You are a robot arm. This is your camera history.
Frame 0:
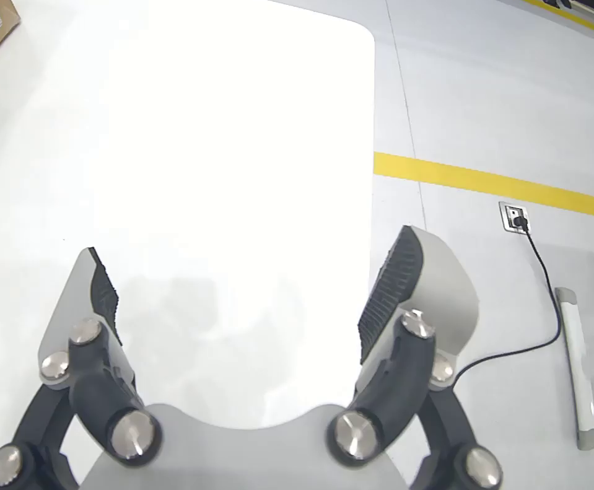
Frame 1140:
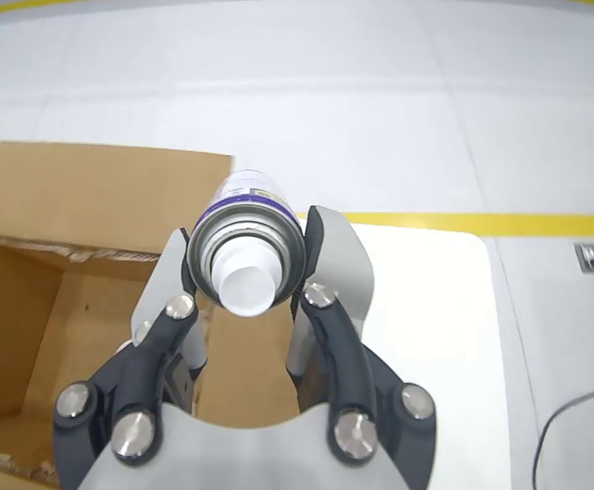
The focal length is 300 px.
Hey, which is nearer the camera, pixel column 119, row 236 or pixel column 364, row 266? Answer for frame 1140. pixel column 364, row 266
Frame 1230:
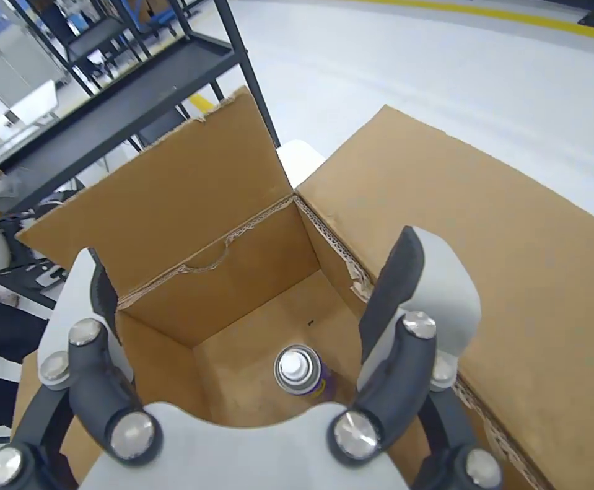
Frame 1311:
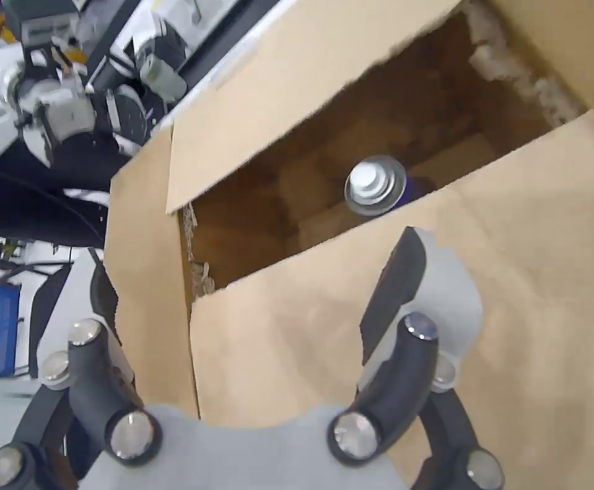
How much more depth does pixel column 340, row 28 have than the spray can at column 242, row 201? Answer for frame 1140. approximately 141.4 centimetres
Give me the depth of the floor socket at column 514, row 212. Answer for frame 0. approximately 116.6 centimetres
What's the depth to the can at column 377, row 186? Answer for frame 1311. approximately 25.4 centimetres
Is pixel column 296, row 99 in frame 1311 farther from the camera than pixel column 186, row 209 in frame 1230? no
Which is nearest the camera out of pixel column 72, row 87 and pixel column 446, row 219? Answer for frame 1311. pixel column 446, row 219
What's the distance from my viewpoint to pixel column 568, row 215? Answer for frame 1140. approximately 126.1 centimetres
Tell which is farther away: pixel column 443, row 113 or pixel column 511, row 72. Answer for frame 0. pixel column 511, row 72
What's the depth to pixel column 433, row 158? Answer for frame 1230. approximately 24.9 centimetres
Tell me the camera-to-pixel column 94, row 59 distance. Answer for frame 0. approximately 25.3 centimetres
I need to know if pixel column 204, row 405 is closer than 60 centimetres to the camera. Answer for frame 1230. yes
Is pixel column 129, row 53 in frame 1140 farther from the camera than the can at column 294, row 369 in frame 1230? yes
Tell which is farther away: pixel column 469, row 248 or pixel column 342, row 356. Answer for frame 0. pixel column 469, row 248
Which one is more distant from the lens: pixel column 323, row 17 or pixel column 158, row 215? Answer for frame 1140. pixel column 323, row 17
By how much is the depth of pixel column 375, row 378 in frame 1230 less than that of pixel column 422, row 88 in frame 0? 119.3 centimetres
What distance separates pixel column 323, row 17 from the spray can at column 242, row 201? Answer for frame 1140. approximately 190.2 centimetres
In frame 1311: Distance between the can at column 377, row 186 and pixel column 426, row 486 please approximately 21.1 centimetres
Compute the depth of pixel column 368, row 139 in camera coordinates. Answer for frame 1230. approximately 29.0 centimetres
